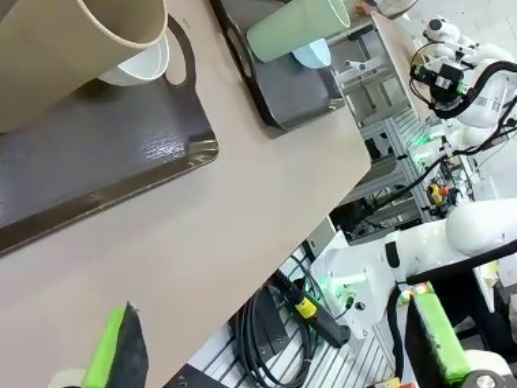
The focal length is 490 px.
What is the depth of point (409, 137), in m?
2.69
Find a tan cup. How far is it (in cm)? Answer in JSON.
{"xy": [40, 44], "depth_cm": 25.5}
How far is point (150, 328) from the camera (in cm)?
40.9
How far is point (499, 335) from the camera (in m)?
2.75
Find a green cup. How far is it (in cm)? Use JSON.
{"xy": [315, 15], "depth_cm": 74.7}
